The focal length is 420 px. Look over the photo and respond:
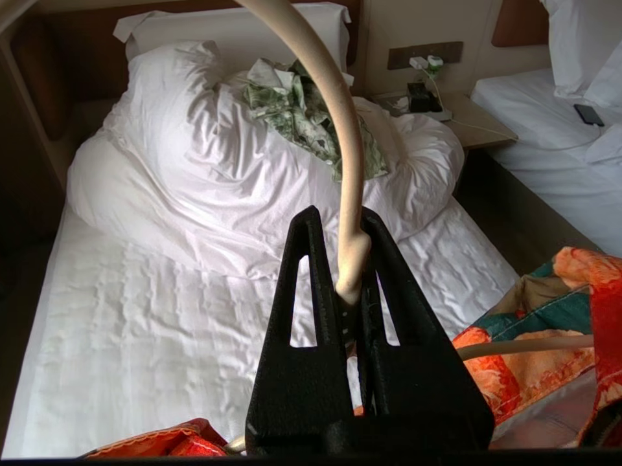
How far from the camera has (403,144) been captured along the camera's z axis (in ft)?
4.305

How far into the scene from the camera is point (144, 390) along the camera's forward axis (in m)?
0.834

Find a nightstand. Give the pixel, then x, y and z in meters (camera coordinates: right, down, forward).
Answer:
(466, 123), at (0.691, -0.492, 1.900)

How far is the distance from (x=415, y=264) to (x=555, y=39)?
1.340 metres

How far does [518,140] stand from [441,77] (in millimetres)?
497

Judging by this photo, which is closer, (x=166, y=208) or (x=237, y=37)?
(x=166, y=208)

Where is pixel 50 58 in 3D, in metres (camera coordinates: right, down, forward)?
(-0.848, -0.567, 1.325)

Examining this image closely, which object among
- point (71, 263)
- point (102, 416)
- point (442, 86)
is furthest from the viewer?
point (442, 86)

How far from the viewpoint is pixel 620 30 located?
5.570 ft

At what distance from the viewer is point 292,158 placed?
3.147 ft

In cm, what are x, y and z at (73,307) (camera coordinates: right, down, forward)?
(-57.8, 18.2, 99.0)

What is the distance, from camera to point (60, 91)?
4.519ft

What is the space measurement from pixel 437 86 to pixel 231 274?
5.019 feet

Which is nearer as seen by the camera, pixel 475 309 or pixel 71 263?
pixel 475 309

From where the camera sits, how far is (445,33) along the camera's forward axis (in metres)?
1.924

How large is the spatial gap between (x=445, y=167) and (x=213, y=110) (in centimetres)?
67.8

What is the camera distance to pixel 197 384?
2.777 feet

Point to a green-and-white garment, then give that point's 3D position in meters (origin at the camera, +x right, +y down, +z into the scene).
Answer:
[304, 116], at (-0.018, -0.269, 0.973)

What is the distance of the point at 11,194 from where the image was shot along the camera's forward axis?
175.4 centimetres

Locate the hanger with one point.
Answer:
[339, 130]
